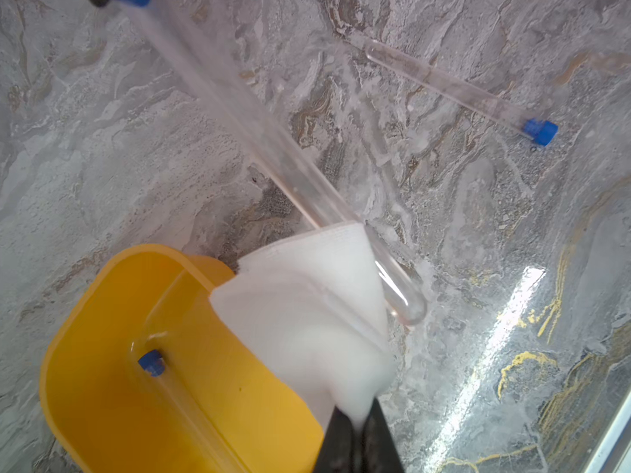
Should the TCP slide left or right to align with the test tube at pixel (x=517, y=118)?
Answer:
right
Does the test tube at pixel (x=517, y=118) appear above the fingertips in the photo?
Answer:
yes
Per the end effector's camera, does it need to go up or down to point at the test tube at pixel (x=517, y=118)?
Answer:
up
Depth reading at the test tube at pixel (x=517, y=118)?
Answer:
roughly 22.5 cm
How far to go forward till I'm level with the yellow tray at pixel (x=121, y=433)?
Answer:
roughly 8.4 cm
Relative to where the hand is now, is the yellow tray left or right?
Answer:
left
